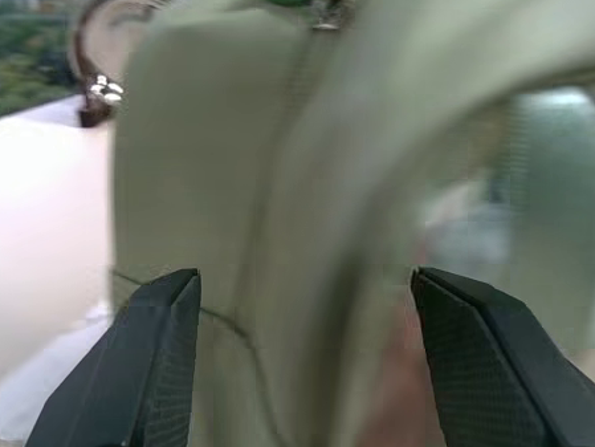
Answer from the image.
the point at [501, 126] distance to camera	4.1 inches
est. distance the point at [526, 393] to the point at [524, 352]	0.3 inches
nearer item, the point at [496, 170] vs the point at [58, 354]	The point at [496, 170]
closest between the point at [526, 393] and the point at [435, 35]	The point at [526, 393]
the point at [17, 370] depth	9.0 inches
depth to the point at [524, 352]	2.8 inches
